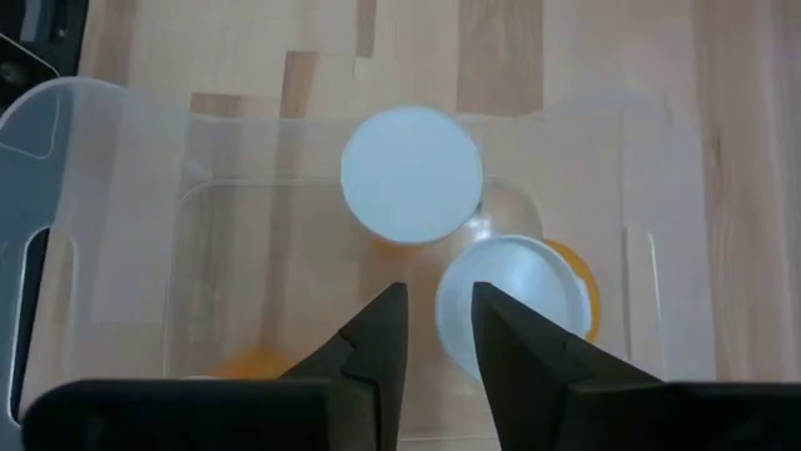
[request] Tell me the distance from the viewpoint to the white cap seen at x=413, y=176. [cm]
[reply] 12.6 centimeters
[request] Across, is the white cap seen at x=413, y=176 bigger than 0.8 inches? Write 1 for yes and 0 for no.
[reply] 1
